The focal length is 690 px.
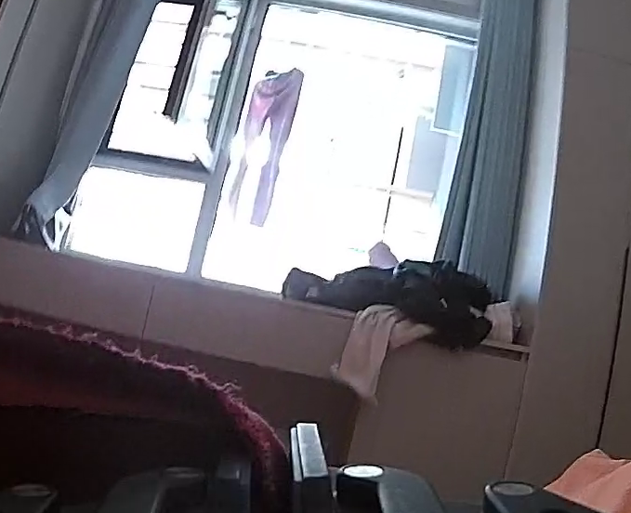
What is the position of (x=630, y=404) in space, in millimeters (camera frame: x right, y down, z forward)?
(1002, 457, 1981)

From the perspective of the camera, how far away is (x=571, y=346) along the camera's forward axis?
2022 mm

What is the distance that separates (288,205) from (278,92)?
1.894ft

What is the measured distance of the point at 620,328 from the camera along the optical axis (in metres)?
2.03

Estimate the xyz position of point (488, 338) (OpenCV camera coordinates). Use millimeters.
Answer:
(531, 248, 2053)

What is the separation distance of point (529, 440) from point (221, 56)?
6.601 ft

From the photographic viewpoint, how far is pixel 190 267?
281.1 cm

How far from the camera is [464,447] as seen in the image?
1954 millimetres

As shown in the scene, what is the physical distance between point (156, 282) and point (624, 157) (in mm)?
1601

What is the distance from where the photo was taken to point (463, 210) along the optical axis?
8.624ft

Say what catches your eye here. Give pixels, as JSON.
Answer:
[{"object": "window ledge", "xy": [169, 296]}]

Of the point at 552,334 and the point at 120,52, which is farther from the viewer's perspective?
the point at 120,52

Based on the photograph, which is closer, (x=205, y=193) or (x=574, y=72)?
(x=574, y=72)

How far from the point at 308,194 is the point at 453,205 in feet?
2.35

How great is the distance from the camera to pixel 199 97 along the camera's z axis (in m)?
2.58

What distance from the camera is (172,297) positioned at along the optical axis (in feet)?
6.85

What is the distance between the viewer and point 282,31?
3152mm

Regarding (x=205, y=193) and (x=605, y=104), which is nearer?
(x=605, y=104)
